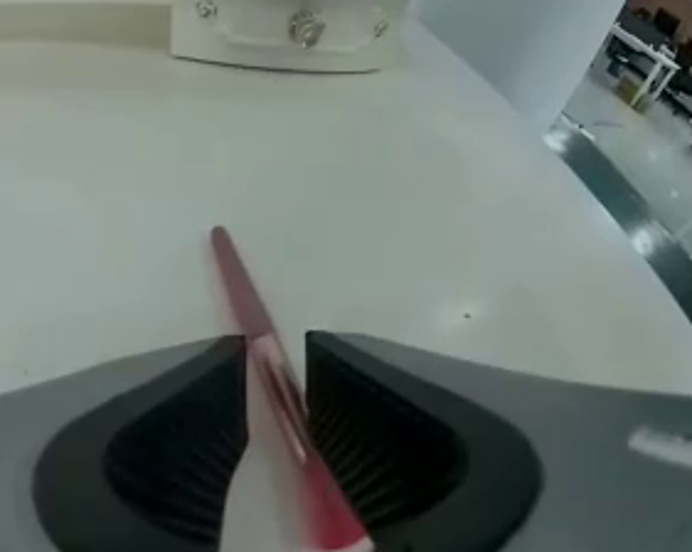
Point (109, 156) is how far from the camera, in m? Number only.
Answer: 0.154
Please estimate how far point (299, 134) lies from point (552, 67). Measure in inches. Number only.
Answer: 23.6
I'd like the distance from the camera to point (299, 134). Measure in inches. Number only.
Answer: 8.2
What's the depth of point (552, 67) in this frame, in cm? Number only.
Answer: 56.6
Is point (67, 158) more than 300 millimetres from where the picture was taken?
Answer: nope
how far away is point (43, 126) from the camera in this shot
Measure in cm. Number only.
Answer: 14.6
